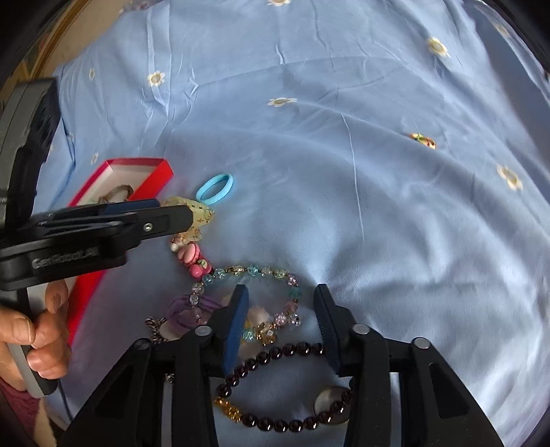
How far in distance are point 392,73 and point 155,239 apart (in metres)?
0.415

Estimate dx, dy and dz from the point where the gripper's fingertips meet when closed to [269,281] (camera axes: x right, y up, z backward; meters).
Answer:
(-0.007, 0.008, -0.003)

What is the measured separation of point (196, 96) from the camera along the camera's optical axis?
1.134 ft

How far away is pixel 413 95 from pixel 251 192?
0.978 feet

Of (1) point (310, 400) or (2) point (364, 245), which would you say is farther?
(2) point (364, 245)

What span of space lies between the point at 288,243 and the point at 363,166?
0.289ft

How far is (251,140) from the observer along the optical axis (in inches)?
8.34

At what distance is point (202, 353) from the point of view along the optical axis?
0.067 metres

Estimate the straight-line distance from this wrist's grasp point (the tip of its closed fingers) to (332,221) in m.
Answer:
0.061

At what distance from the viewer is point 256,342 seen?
111 mm

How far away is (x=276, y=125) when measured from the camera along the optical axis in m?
0.232

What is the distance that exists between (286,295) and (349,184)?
9.2 centimetres

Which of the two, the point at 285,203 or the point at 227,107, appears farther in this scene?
the point at 227,107

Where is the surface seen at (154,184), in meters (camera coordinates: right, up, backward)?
(-0.152, 0.062, -0.220)

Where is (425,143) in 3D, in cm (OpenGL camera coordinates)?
(14.6, 9.2, -15.9)

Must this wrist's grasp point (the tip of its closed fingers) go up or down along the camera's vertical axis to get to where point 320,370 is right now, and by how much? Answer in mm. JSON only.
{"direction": "down", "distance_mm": 34}

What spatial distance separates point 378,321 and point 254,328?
0.071 meters

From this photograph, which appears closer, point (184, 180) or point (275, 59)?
point (184, 180)

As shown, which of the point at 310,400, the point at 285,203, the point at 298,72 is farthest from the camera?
the point at 298,72

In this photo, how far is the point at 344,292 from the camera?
0.116m

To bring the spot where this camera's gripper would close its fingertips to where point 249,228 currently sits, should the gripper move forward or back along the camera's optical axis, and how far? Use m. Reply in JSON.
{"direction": "forward", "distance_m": 0.029}

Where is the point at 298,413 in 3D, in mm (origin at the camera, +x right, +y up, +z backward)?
(10, -90, -79)

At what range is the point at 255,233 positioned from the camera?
0.155 meters

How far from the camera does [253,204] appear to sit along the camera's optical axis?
0.561 ft

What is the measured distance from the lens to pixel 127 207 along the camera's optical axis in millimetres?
139

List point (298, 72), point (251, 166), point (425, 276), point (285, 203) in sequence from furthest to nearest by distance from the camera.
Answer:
point (298, 72), point (251, 166), point (285, 203), point (425, 276)

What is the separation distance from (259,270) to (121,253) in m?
0.086
